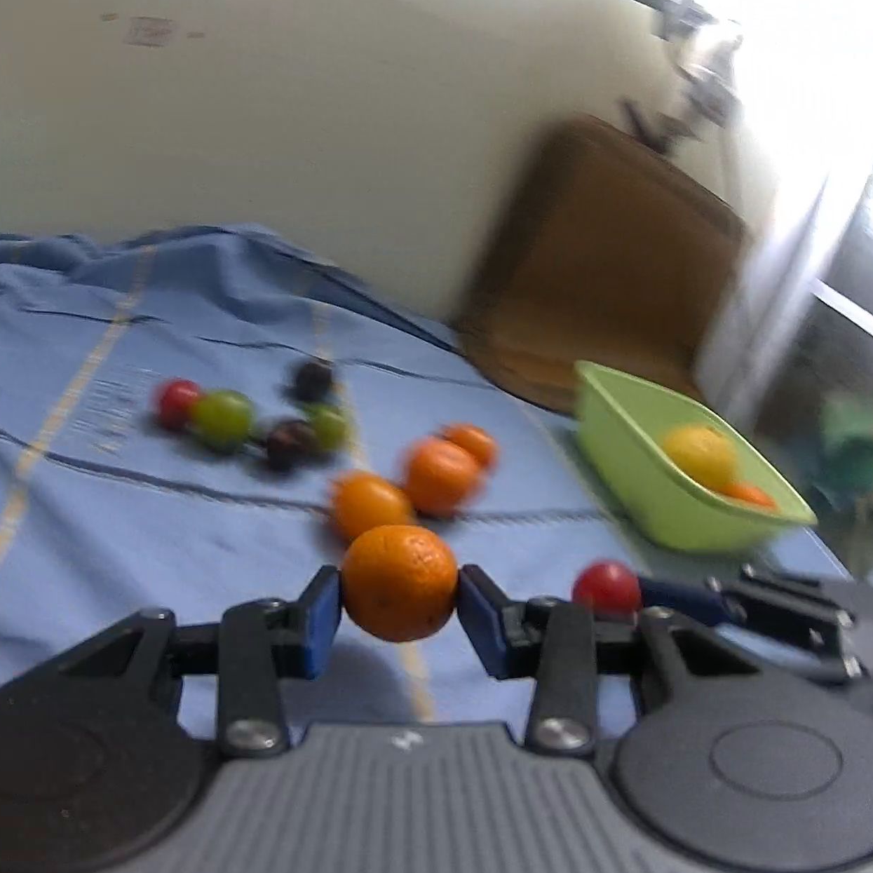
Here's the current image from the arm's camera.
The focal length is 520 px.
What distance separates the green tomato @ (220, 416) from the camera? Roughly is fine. 23 cm
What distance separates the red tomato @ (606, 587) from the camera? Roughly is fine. 18 cm
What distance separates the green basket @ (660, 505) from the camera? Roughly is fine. 29 cm
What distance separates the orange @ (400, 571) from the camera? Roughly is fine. 14 cm
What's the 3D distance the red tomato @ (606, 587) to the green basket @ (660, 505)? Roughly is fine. 14 cm
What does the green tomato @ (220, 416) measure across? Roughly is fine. 3 cm
